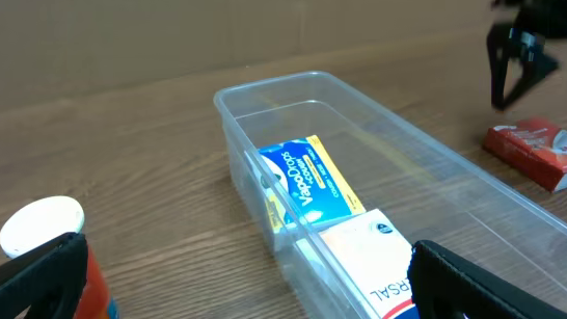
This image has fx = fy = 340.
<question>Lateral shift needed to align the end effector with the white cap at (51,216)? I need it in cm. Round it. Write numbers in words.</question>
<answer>nine centimetres left</answer>
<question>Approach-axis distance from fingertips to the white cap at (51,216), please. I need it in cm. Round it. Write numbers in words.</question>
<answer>five centimetres</answer>
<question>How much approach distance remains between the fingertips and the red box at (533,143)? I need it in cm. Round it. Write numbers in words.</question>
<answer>twenty-five centimetres</answer>
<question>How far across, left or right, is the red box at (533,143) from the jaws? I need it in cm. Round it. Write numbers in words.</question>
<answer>thirty-one centimetres right</answer>
